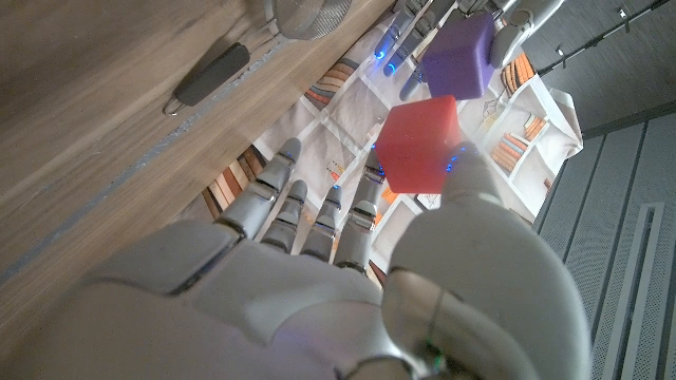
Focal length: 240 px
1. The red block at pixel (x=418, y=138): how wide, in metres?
0.041 metres
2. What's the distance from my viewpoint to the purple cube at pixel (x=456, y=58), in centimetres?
16.6 centimetres
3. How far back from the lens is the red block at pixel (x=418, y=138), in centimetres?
12.3 centimetres
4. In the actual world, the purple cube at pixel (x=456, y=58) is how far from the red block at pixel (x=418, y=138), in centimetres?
8.6 centimetres
